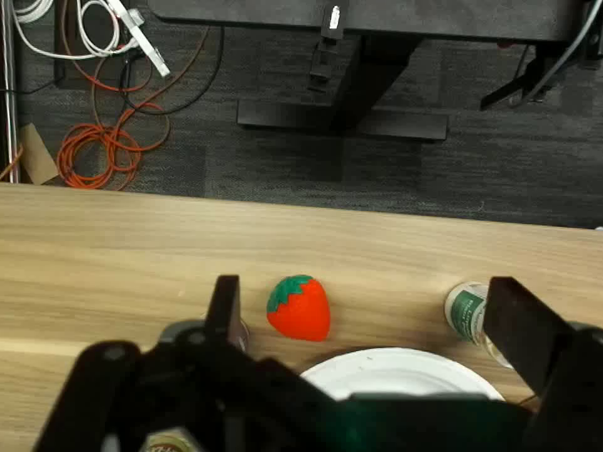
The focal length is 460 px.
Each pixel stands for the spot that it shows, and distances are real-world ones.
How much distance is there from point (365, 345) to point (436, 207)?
1.15 metres

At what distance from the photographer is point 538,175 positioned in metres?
1.44

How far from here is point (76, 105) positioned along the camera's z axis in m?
1.40

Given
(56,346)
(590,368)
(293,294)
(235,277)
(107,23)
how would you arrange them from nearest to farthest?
(590,368) < (235,277) < (293,294) < (56,346) < (107,23)

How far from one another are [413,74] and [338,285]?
3.994 ft

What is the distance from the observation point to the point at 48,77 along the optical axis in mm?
1395

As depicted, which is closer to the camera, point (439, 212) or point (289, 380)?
point (289, 380)

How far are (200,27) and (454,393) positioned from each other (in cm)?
135.6

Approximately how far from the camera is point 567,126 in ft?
4.70

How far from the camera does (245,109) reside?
1.35m

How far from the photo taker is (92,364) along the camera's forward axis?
0.330 ft

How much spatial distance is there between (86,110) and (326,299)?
52.66 inches

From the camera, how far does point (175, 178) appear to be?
1410mm

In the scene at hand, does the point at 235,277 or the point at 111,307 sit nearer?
the point at 235,277

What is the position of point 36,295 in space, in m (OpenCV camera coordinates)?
(-0.205, 0.054, 0.346)

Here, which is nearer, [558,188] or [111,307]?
[111,307]

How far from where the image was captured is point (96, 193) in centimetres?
34.6

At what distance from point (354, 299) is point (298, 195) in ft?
3.55

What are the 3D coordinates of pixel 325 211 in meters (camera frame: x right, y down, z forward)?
(0.018, -0.011, 0.352)

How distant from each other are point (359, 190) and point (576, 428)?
1.36 meters

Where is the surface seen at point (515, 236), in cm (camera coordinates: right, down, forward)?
(16.1, 0.8, 35.6)

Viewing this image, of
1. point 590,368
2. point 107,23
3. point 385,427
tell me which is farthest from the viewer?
point 107,23

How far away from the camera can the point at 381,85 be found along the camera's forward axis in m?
0.90
